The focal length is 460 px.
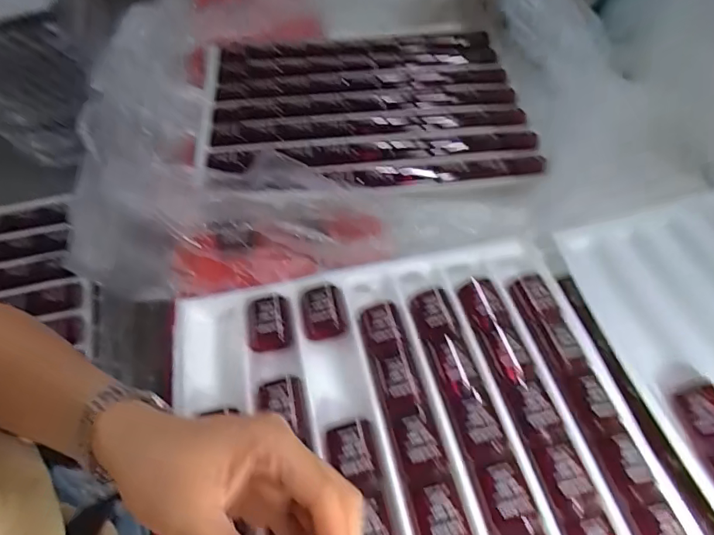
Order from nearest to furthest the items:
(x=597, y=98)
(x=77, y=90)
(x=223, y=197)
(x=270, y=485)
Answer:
(x=270, y=485) → (x=223, y=197) → (x=597, y=98) → (x=77, y=90)

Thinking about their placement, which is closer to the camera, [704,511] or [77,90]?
[704,511]

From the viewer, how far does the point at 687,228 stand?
1.462ft

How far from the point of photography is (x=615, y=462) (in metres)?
0.295

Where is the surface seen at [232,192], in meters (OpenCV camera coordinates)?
(-0.117, -0.070, 0.432)

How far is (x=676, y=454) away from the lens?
0.346 m

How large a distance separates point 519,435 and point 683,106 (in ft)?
1.327

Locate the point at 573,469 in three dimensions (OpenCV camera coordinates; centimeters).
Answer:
(13.5, 12.6, 28.7)

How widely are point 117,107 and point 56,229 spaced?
0.188 m

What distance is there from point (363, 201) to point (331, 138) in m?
0.108

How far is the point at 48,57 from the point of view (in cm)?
134.6

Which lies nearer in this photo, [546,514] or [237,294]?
[546,514]

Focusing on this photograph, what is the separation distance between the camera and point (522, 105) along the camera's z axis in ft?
1.816

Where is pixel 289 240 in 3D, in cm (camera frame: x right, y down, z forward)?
(-6.4, -2.6, 44.0)

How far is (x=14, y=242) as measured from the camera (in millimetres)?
576

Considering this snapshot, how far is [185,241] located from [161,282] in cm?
4.5

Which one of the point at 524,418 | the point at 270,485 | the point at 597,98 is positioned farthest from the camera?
the point at 597,98

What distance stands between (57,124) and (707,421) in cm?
172.9

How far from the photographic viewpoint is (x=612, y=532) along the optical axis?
26.8 cm

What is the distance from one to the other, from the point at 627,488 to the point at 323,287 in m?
0.244

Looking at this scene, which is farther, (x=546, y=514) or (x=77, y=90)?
(x=77, y=90)

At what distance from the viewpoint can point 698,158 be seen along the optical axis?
1.631 feet

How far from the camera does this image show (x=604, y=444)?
0.983ft
